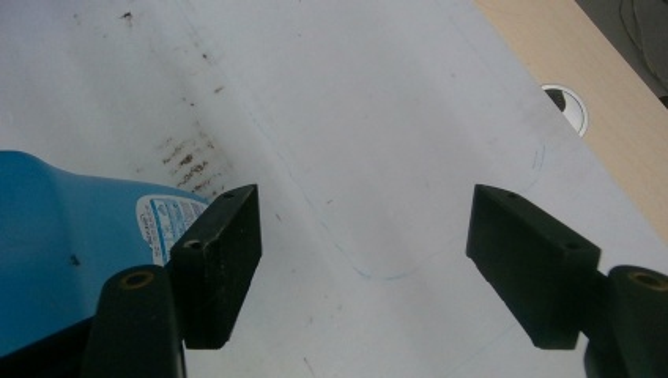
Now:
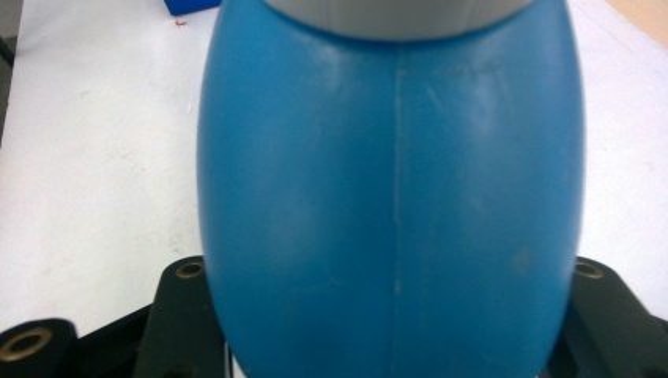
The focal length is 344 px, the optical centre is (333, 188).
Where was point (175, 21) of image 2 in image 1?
out of view
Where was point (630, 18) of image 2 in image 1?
out of view
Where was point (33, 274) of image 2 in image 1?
out of view
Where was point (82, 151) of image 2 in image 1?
out of view
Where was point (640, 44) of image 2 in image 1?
out of view
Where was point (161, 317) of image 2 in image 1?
on the gripper
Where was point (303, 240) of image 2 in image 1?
out of view
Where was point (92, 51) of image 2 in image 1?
out of view
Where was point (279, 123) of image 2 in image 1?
out of view
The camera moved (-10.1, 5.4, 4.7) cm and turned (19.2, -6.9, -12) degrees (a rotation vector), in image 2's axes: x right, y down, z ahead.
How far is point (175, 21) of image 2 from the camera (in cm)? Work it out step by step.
Same point in image 1: out of view, so can't triangulate
Depth by eye ≈ 31.2 cm
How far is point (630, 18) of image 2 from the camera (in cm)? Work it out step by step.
Same point in image 1: out of view, so can't triangulate
Depth by eye ≈ 28.5 cm
